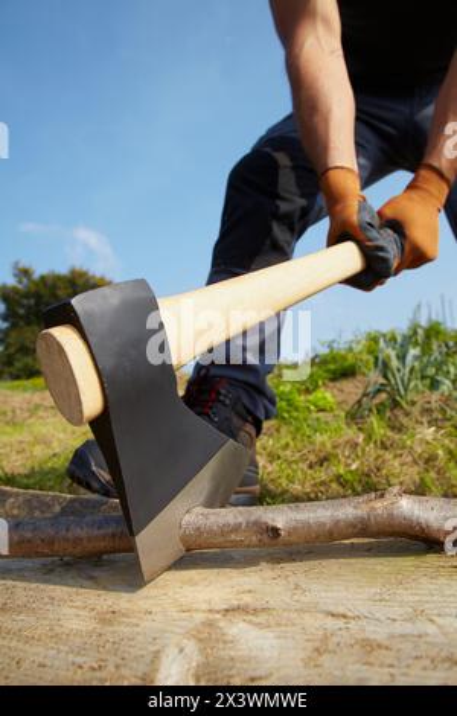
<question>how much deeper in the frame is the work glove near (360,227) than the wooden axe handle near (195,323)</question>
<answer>22.4 centimeters</answer>
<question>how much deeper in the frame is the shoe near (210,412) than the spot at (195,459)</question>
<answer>33.5 centimeters</answer>
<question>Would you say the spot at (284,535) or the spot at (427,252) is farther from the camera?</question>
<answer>the spot at (427,252)</answer>
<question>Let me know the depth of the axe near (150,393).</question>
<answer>79.1 centimeters</answer>
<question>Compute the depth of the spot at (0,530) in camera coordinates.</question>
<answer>85.0 centimeters</answer>
